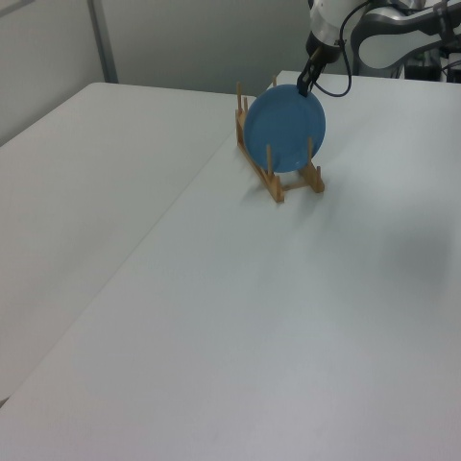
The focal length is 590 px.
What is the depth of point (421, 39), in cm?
95.1
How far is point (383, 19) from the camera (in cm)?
96.7
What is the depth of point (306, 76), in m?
1.187
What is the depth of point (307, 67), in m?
1.186
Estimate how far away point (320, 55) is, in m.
1.152
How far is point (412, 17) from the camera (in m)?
0.946
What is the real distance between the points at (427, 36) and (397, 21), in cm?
5.6
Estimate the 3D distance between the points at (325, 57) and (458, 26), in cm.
29.6
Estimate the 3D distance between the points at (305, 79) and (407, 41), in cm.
26.9
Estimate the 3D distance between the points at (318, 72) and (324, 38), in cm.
10.9
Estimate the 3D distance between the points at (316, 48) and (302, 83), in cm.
8.1
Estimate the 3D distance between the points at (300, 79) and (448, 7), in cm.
34.9
